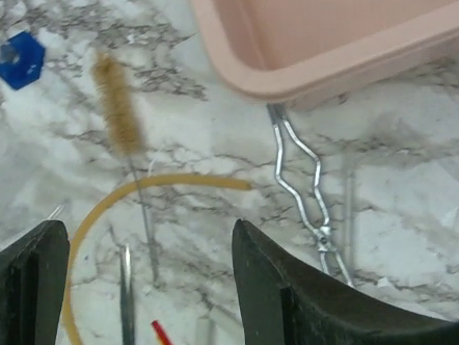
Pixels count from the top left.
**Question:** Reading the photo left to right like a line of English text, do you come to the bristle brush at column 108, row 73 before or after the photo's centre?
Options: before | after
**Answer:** before

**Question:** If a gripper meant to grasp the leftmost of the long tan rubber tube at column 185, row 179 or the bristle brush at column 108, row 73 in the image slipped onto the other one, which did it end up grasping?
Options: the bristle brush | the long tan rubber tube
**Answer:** the long tan rubber tube

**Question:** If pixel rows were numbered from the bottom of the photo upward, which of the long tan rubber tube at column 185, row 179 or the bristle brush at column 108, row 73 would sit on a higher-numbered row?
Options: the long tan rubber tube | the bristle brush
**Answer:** the bristle brush

